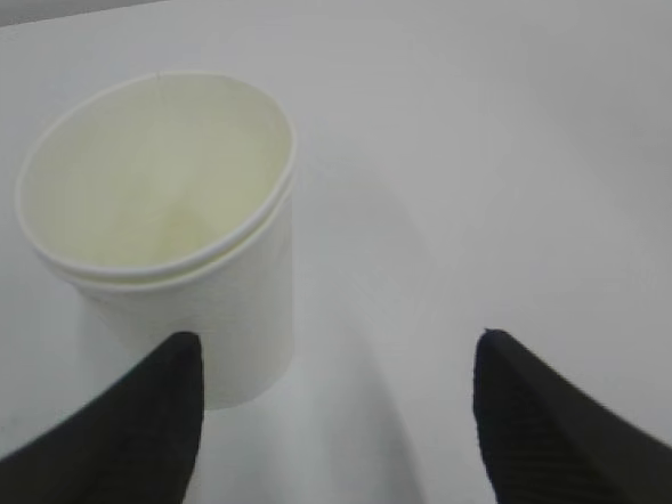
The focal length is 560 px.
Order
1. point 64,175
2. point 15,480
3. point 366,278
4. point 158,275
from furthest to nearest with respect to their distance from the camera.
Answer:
point 366,278, point 64,175, point 158,275, point 15,480

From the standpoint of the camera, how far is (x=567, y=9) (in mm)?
360

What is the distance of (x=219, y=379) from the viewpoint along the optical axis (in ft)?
0.54

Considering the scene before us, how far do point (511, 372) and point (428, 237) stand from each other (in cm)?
13.6

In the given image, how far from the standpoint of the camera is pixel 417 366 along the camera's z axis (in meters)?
0.19

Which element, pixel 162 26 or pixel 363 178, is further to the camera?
pixel 162 26

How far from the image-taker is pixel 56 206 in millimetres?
138

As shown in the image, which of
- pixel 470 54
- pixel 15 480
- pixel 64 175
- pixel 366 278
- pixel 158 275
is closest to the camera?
pixel 15 480

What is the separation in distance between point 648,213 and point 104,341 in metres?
0.22

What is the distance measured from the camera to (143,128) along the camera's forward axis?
0.534 feet

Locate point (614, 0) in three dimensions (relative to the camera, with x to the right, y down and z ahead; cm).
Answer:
(18.2, -16.5, 36.6)

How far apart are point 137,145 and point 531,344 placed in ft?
0.47

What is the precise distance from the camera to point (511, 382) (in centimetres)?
9.9

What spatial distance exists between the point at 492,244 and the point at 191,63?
21.2 centimetres

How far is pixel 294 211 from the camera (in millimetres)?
245

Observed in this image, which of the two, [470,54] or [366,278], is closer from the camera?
[366,278]

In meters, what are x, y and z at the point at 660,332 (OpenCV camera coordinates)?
(0.112, 0.028, 0.198)

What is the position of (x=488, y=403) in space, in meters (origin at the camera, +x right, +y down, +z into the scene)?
(0.029, 0.029, 0.110)

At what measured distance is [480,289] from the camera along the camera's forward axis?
21.4 centimetres

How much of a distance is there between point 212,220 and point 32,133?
0.16 m

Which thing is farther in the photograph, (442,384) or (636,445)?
(442,384)

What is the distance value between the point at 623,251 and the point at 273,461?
154mm

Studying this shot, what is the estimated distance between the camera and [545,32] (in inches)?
13.47
